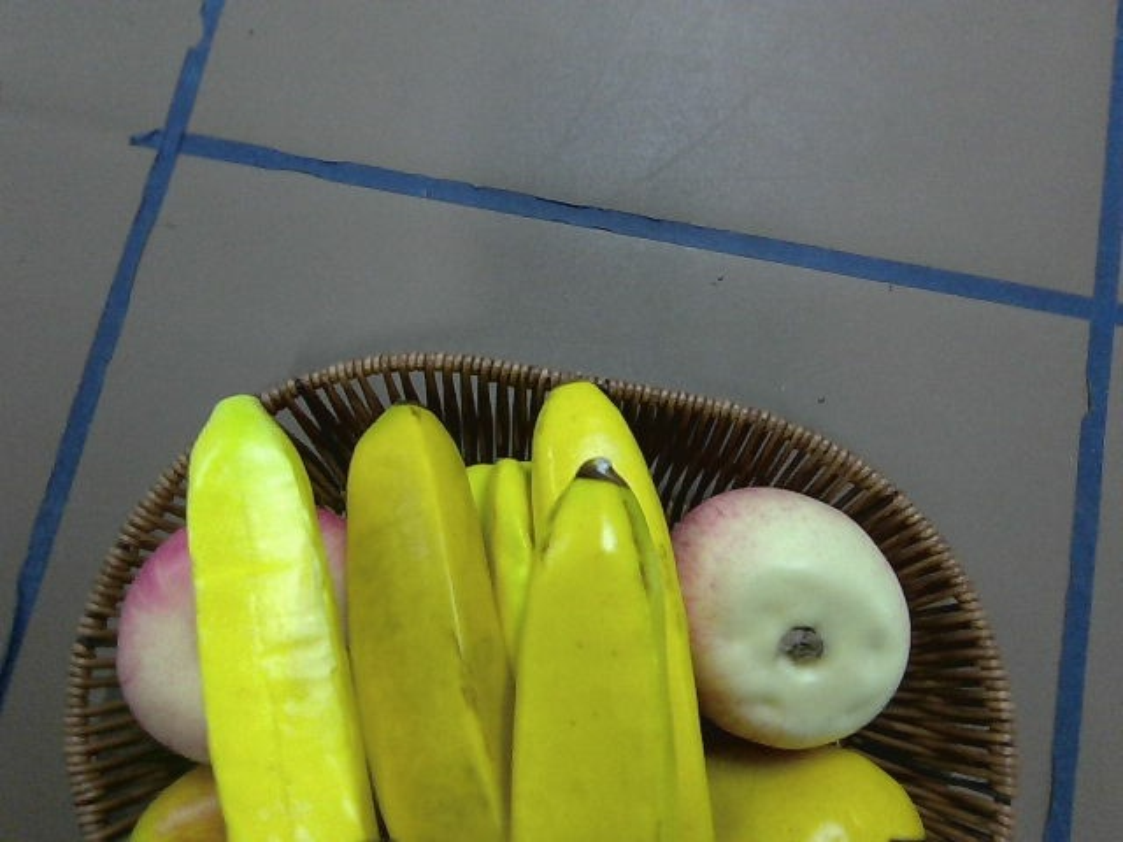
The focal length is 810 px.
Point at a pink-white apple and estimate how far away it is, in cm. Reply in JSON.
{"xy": [797, 609], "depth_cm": 23.4}
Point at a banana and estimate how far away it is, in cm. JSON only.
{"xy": [423, 627], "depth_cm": 21.1}
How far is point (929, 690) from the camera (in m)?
0.281
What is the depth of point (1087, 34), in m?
0.353
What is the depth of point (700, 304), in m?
0.332
